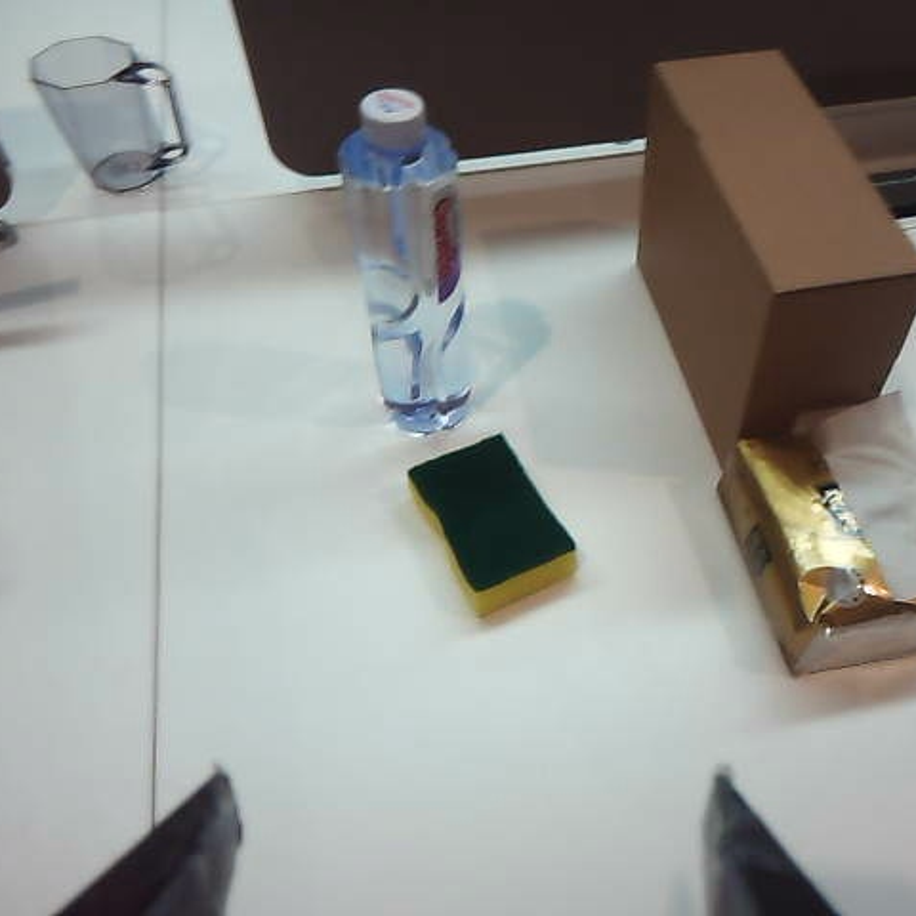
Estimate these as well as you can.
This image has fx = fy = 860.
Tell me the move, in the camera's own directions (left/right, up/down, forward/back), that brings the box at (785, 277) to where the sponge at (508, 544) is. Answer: 150 millimetres to the left, 148 millimetres down, 64 millimetres forward
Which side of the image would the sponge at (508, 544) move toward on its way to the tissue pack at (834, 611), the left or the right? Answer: right
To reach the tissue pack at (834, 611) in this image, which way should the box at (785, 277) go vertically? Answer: down
